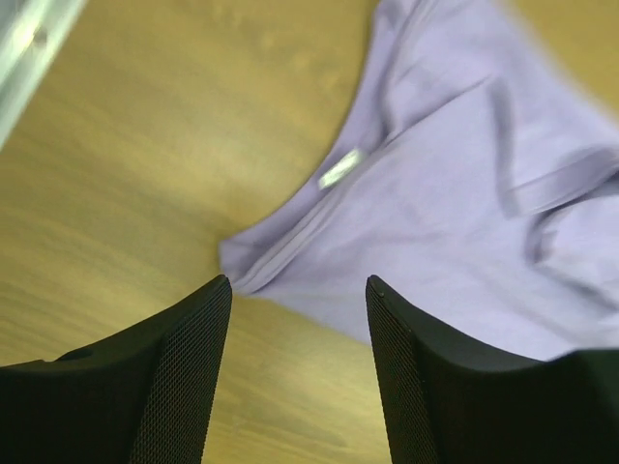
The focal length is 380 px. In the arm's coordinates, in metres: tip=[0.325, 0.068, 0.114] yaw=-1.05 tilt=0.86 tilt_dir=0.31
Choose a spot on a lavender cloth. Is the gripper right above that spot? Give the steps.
Lavender cloth: pixel (480, 142)
Spot straight below the gripper: (268, 255)
Error right in the picture ≈ 0.154 m
Error up in the picture ≈ 0.078 m
Picture right, in the arm's axes = (cos(yaw), sin(yaw)) = (cos(-1.05), sin(-1.05)) = (0.498, -0.867)
Picture up, in the arm's axes = (-sin(yaw), cos(yaw)) = (0.867, 0.498)
Move = error right × picture right + error up × picture up = 0.154 × (0.498, -0.867) + 0.078 × (0.867, 0.498) = (0.144, -0.095) m
Target = tip + move = (0.325, 0.068) + (0.144, -0.095) = (0.469, -0.027) m
Length of the move = √(0.144² + (-0.095)²) = 0.173 m
Lined up (within 0.02 m)? 0.173 ≥ 0.02, so no
